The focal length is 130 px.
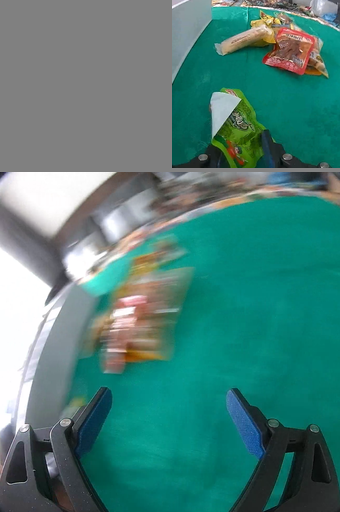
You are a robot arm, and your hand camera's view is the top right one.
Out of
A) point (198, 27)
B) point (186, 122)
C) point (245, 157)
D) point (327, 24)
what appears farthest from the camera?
point (327, 24)

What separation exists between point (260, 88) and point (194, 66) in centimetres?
10.8

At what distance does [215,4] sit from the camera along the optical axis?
0.779 meters

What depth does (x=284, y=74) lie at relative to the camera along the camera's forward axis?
192 mm

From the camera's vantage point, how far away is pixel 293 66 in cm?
18.4

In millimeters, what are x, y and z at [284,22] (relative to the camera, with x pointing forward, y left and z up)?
(360, -94, 198)

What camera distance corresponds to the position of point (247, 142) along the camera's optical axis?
98mm

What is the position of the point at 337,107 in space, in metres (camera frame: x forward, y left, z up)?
(0.165, -0.129, -0.032)

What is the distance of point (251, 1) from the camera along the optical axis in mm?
811

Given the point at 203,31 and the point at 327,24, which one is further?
the point at 327,24

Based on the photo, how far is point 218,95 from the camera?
0.113m

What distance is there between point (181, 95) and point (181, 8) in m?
0.150

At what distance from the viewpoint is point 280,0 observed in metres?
0.816

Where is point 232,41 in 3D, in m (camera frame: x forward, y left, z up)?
(0.213, 0.041, 0.079)

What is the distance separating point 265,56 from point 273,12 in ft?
1.197

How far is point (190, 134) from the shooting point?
11.0cm

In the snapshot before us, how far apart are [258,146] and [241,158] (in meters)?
0.020

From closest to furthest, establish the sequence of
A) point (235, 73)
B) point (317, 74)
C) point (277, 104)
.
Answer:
point (277, 104), point (235, 73), point (317, 74)

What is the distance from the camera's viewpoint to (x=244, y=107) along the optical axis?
116 mm

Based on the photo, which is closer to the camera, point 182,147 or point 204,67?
point 182,147

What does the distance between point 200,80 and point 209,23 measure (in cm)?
23.6

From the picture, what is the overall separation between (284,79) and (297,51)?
5.5cm

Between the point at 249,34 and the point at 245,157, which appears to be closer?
the point at 245,157
